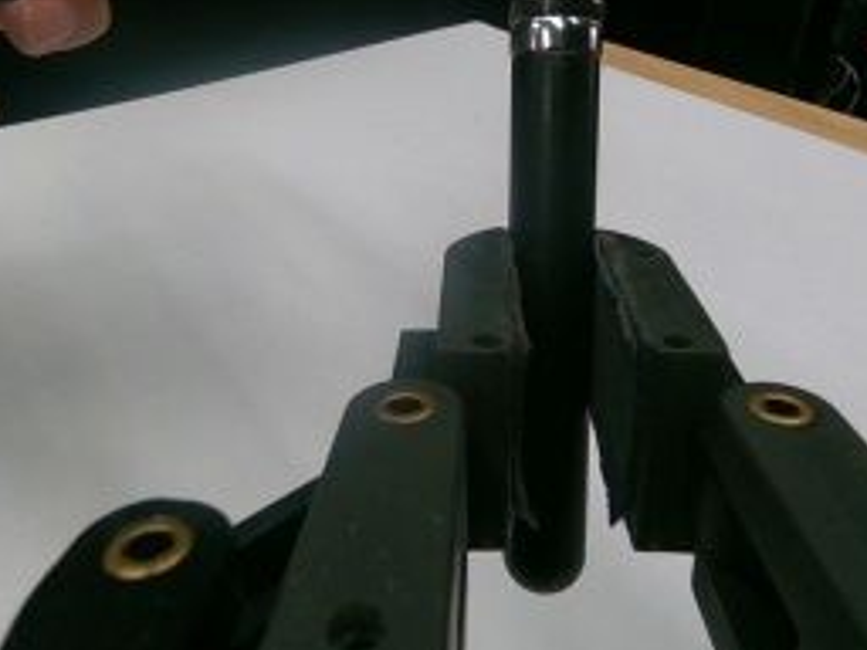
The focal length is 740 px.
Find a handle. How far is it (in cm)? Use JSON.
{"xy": [550, 370], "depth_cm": 9.0}
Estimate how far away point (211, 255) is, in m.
0.313
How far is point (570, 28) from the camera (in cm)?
8.2
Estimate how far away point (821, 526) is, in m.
0.053
